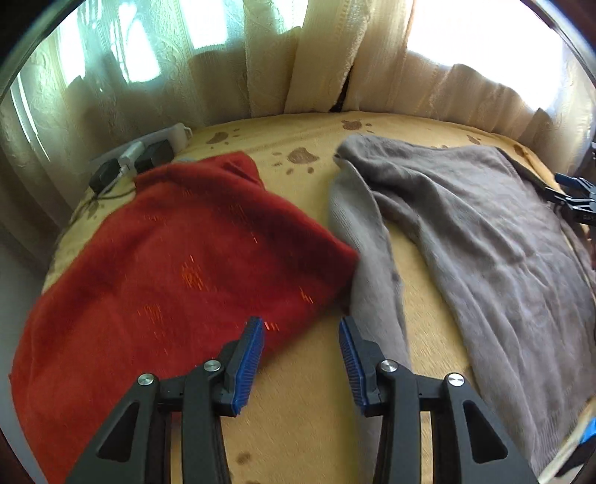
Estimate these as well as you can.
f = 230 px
The picture puts the yellow blanket @ (309, 410) at a depth of 5.5in.
From the look of it, the surface at (425, 156) is 11.0in from the camera.
The surface at (371, 273) and the surface at (432, 163) differ in depth, and the closer of them is the surface at (371, 273).
